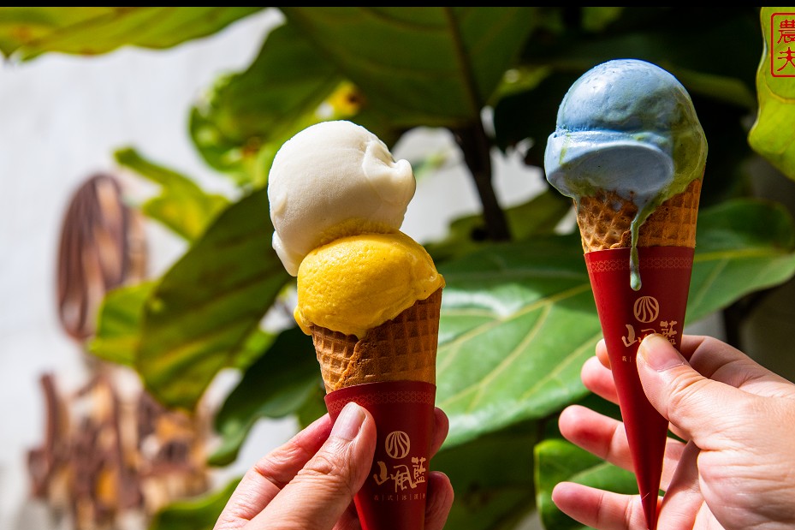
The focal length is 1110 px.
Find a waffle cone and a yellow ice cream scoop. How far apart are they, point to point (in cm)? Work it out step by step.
Waffle cone: at (382, 349), depth ≈ 42.9 cm
Yellow ice cream scoop: at (364, 282), depth ≈ 41.4 cm
Difference across the image ≈ 2.7 cm
Depth difference = 42.9 - 41.4 = 1.5 cm
Straight-line distance = sqrt(difference across the image^2 + depth difference^2) = sqrt(2.7^2 + 1.5^2) = 3.1 cm
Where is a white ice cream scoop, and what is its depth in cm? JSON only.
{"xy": [335, 188], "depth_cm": 42.4}
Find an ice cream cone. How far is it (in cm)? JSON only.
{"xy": [640, 308], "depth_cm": 43.5}
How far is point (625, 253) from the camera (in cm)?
42.9
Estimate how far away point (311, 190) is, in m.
0.42
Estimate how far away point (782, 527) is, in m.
0.41
